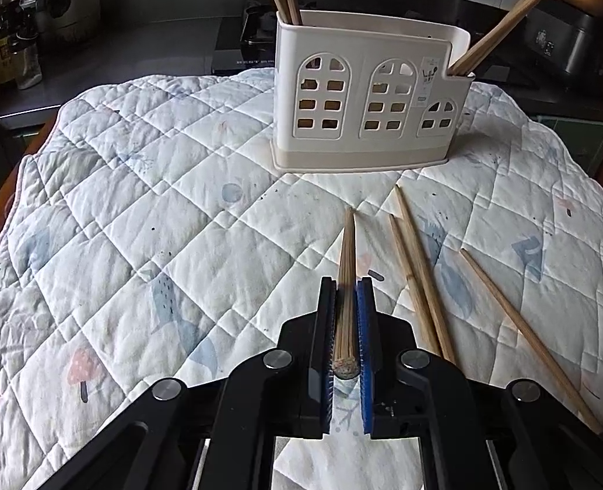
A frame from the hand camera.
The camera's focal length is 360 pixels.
- what depth is the spot at 293,331 at
A: 2.3 centimeters
B: 1.1 centimeters
C: 4.8 centimeters
D: 9.7 centimeters
- D: 9.7 centimeters
- From this vantage point, how far off is the spot at 555,289?
A: 25.7 centimeters
B: 13.9 centimeters
C: 7.5 centimeters
- A: 25.7 centimeters
- If you measured from the camera, would the spot at 514,31 or the spot at 361,147 be closer?
A: the spot at 514,31
B: the spot at 361,147
- B: the spot at 361,147
- i need the depth for the spot at 111,196
A: 20.9 centimeters
B: 14.1 centimeters
C: 30.9 centimeters
- C: 30.9 centimeters
- Looking at this photo, what's the depth of the spot at 168,347?
A: 13.4 centimeters
B: 5.0 centimeters
C: 8.2 centimeters
D: 21.8 centimeters
- D: 21.8 centimeters
- What is the Euclidean distance between the spot at 285,93 and the spot at 514,31?
A: 30.2 centimeters
B: 119.9 centimeters
C: 60.2 centimeters
D: 238.8 centimeters
- B: 119.9 centimeters
